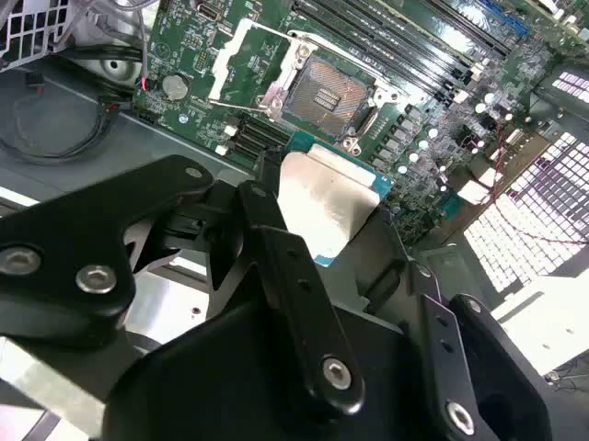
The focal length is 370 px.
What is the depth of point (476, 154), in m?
0.323
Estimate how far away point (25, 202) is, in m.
0.188
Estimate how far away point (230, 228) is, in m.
0.109
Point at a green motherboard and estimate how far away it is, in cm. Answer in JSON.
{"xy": [408, 86], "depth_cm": 29.1}
